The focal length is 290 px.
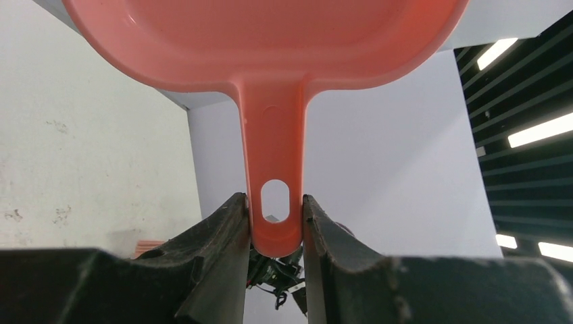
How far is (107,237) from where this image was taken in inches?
20.51

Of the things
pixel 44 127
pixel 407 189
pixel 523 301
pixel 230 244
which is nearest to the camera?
pixel 523 301

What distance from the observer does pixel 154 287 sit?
0.047 metres

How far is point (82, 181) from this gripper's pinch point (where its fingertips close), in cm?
48.1

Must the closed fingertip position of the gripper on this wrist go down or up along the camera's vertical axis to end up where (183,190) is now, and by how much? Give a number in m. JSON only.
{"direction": "down", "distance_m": 0.056}

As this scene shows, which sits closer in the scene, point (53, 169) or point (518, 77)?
point (53, 169)

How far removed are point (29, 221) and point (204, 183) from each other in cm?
63.2

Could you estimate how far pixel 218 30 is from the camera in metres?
0.129

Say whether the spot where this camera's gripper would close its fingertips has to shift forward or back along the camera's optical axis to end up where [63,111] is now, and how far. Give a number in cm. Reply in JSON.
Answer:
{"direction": "forward", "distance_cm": 33.3}

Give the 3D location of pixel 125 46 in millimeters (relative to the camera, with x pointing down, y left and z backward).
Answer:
(-47, 63, -114)

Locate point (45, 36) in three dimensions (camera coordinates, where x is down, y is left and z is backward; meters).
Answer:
(-0.214, 0.398, -0.480)

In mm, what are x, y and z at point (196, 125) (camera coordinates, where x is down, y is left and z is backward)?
(-144, 317, -1056)

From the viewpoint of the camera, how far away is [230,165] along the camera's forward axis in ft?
3.328

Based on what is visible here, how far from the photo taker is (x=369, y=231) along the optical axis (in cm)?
91.9

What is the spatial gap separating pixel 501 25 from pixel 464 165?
0.426 meters

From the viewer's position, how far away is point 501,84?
267.0 centimetres

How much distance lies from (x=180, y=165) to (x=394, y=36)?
2.718 feet

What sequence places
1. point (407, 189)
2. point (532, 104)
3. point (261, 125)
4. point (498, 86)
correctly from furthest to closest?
point (498, 86) → point (532, 104) → point (407, 189) → point (261, 125)

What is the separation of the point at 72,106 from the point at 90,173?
11.9 cm

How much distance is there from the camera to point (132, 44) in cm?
11.7

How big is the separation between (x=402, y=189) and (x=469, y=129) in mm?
289

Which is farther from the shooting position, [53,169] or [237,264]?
[53,169]

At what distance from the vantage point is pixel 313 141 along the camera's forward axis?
3.239ft

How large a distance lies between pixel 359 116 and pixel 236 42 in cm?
89.7

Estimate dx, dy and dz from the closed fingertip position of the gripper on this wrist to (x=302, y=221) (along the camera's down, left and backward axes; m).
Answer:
(0.008, -0.013, 0.019)

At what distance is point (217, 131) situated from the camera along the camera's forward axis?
3.415 feet
